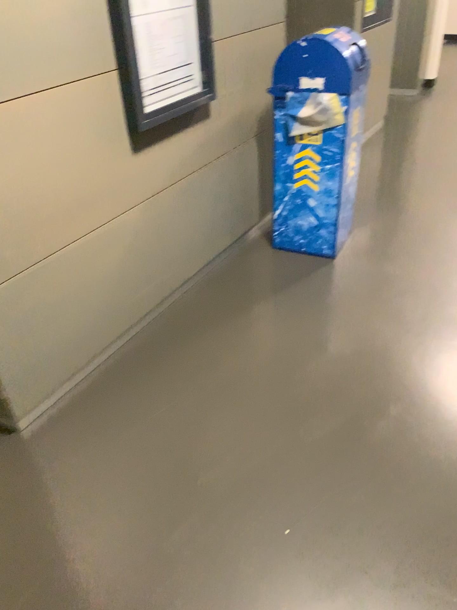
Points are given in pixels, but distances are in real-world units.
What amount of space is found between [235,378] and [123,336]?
1.82 feet

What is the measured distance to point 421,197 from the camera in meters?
3.40

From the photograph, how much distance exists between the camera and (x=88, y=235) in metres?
1.88

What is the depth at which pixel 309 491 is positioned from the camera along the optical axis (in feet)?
5.22

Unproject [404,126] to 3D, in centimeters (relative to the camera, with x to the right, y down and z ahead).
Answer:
(167, -162, 476)

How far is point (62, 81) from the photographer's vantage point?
1.60m

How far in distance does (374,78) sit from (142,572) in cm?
413

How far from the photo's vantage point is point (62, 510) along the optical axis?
1.58m

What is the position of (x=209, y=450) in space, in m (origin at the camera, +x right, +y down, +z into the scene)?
(-0.06, 0.52, 1.74)

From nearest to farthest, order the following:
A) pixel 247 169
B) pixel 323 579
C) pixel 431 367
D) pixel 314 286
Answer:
pixel 323 579, pixel 431 367, pixel 314 286, pixel 247 169

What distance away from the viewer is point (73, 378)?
2010 mm

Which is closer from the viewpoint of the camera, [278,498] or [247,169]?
[278,498]

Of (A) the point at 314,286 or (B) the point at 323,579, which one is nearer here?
(B) the point at 323,579

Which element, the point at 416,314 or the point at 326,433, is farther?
the point at 416,314

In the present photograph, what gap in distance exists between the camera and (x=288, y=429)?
1.80 m

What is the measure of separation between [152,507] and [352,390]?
85 centimetres

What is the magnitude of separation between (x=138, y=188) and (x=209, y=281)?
74cm

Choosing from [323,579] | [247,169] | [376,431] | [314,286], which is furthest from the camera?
[247,169]

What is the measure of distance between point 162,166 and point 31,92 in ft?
2.32

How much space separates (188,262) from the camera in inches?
101

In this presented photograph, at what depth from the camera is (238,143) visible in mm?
2666

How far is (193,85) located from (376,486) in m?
1.72

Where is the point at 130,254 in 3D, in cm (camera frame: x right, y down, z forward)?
(-41, -18, 213)
